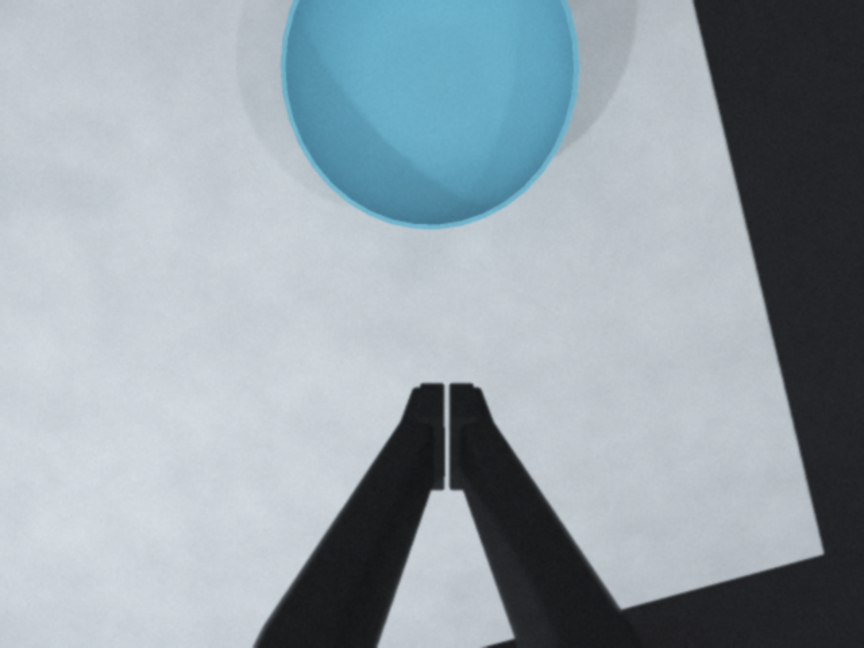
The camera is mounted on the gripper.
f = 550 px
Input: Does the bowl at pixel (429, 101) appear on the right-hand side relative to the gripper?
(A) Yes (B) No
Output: B
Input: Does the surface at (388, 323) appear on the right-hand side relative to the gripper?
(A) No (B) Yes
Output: A
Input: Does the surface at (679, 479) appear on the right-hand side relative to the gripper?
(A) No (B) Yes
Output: B
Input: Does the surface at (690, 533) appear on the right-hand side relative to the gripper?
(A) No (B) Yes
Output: B
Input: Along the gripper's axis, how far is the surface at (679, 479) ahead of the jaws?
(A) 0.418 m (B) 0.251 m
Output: B
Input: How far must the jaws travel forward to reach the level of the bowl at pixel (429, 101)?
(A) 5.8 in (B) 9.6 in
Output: B
